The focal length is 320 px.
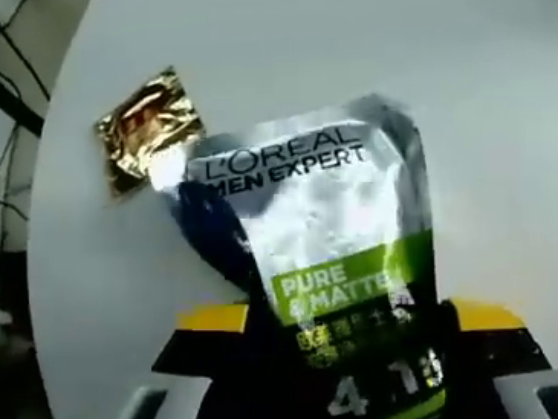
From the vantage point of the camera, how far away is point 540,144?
0.394 ft

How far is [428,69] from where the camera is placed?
0.143 metres

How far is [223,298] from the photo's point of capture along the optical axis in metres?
0.139

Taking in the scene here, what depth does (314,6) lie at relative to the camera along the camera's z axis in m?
0.169

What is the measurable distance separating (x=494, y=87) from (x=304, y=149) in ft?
0.347

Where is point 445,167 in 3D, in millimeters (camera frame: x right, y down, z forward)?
(74, -18, 130)

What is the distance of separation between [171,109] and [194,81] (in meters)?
0.020

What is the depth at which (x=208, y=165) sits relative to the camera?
14.6 cm

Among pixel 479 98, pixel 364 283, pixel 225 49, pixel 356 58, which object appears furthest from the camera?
pixel 225 49

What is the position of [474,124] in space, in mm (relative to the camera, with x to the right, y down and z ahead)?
(93, -39, 131)

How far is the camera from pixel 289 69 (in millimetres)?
160

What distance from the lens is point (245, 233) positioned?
0.426 ft

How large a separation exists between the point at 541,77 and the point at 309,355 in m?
0.185

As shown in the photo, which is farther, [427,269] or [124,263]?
[124,263]

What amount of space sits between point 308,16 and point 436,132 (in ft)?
0.342

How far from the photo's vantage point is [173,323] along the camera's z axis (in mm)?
141

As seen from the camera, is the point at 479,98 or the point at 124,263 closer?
the point at 479,98

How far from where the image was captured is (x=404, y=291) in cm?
10.8

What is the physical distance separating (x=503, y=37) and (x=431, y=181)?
0.110m

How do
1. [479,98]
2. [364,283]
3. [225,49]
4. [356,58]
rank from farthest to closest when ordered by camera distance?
[225,49]
[356,58]
[479,98]
[364,283]

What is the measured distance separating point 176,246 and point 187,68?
103 millimetres

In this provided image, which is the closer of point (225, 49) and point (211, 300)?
point (211, 300)

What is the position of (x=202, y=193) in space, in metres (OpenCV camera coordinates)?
(-0.034, -0.006, 0.141)
